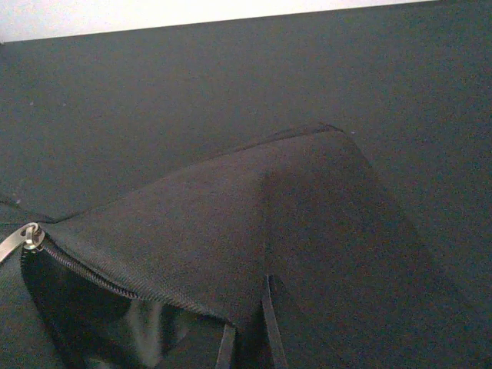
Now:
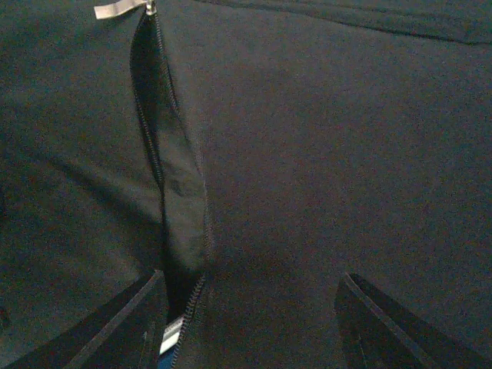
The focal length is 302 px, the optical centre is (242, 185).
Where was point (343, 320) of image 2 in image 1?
on the gripper
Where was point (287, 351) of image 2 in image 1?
out of view
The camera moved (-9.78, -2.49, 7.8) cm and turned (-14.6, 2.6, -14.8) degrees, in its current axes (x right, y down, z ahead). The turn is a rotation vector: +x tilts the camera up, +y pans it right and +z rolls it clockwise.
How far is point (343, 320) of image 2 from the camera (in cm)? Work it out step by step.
Same point in image 1: it moves with the camera, so can't triangulate
Depth by eye ≈ 9.1 cm
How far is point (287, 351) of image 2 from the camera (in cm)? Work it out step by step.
Same point in image 1: out of view, so can't triangulate
Depth by eye ≈ 17.0 cm
